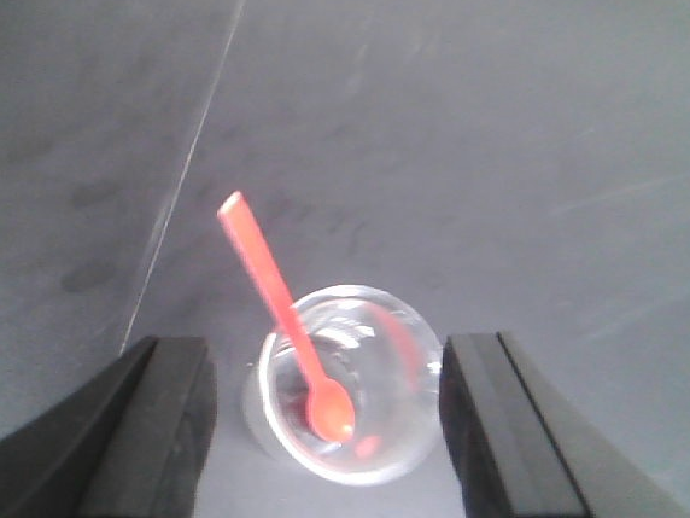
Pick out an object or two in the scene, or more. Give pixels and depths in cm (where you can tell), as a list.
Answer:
- red spoon (282,308): 19.6 cm
- glass beaker (270,411)

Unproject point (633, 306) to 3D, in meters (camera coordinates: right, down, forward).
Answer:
(0.151, 0.024, 0.320)

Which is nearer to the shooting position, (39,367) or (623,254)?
(39,367)

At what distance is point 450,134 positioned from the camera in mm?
325

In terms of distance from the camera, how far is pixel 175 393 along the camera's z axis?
93 millimetres

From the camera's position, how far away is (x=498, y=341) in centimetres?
10.9

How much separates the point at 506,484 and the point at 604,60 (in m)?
0.362

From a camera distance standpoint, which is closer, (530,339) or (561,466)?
(561,466)

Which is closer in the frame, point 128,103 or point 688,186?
point 128,103

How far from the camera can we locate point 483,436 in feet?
0.289

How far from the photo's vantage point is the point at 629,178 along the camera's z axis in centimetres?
34.7

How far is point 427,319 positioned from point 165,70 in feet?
0.585

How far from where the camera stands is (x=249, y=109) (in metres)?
0.298

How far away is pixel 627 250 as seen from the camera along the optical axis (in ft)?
1.083

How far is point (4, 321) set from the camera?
0.788 ft

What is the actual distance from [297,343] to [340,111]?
15.1 centimetres

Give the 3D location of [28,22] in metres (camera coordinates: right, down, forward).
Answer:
(-0.154, -0.115, 0.282)

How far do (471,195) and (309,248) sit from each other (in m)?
0.094
